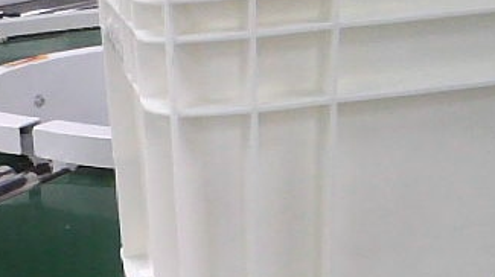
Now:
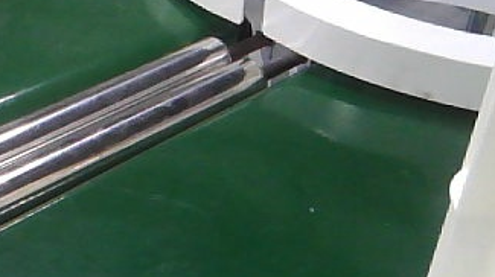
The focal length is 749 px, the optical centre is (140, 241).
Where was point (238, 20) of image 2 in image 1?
[18, 152]
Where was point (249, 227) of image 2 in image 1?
[25, 240]
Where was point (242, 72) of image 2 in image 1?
[24, 179]
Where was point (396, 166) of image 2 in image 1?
hidden
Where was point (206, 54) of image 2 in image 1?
out of view
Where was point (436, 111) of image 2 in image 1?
hidden
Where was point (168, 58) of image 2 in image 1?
out of view
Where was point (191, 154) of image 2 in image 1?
out of view
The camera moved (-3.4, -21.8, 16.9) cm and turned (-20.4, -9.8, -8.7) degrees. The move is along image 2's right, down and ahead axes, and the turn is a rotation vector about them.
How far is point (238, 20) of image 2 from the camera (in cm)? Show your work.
Match in image 1: (18, 152)
Lens distortion: small
With the camera's turn undone = (18, 152) rotated by (20.4, 9.8, 8.7) degrees = (180, -150)
Parallax in y = -150 - 20 = -170 px
Pixels from centre = -150 - 241 = -391 px
Depth = (focal length * move down - pixels from centre * move ahead) / parallax = (749 * (-21.8) - (-391) * 16.9) / (-170) = (-16328.2 - (-6607.9)) / (-170) = -9720.3 / (-170) = 57.2 cm
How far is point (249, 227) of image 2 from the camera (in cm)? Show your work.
Match in image 1: (25, 240)
Lens distortion: small
With the camera's turn undone = (25, 240) rotated by (20.4, 9.8, 8.7) degrees = (174, -46)
Parallax in y = -46 - 227 = -273 px
Pixels from centre = -46 - 241 = -287 px
Depth = (focal length * move down - pixels from centre * move ahead) / parallax = (749 * (-21.8) - (-287) * 16.9) / (-273) = (-16328.2 - (-4850.3)) / (-273) = -11477.9 / (-273) = 42.0 cm
